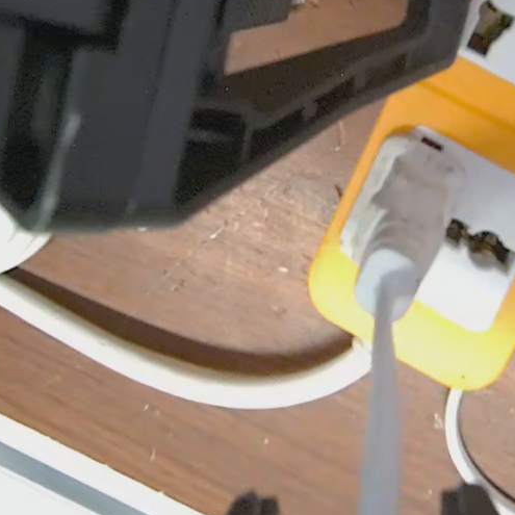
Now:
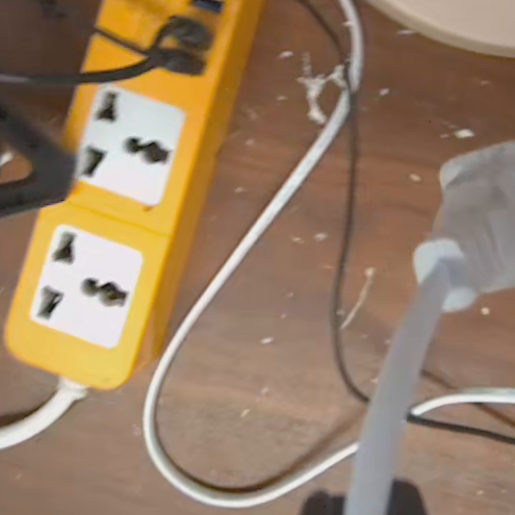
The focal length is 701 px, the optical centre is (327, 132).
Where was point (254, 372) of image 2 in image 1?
out of view
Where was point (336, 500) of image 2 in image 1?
on the gripper
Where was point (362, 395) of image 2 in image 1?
out of view
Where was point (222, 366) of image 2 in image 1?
out of view
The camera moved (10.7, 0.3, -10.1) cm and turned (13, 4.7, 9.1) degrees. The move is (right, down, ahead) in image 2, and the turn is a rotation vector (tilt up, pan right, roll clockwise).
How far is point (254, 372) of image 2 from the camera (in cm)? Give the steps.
In image 1: out of view, so can't triangulate
Estimated depth ~ 27.5 cm
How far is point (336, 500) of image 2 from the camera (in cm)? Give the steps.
In image 1: it moves with the camera, so can't triangulate
Estimated depth ~ 9.0 cm
